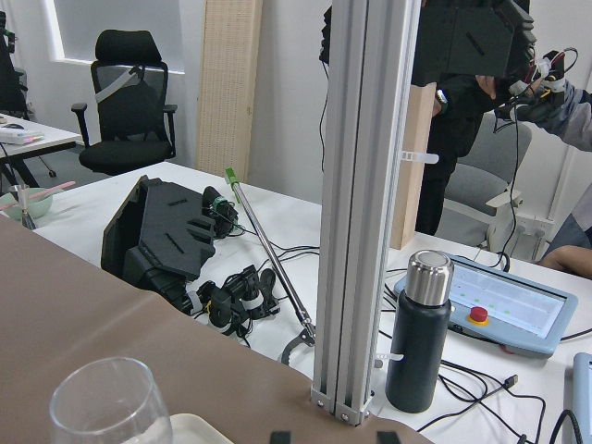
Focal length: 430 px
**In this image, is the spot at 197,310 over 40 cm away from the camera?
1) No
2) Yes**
2)

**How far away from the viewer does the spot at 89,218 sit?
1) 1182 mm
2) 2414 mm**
1)

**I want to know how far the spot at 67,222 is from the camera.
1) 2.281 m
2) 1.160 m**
2)

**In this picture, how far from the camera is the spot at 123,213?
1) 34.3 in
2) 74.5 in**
1)

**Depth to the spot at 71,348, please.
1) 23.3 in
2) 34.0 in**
1)

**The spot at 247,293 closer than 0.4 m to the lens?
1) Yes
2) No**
2)

